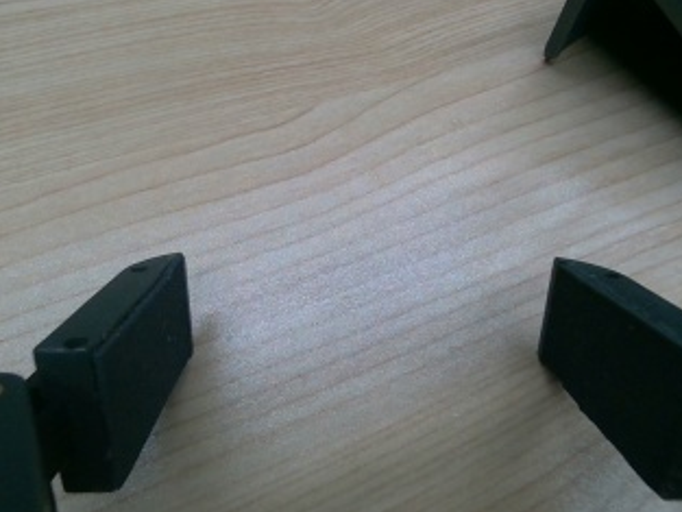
sensor-to-basket located at [665, 51] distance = 6.2 inches
d(point [42, 312], the basket located at [665, 51]) = 7.8 inches
point [101, 317] compared to point [554, 96], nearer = point [101, 317]
point [103, 175]-point [245, 373] closer to camera = point [245, 373]
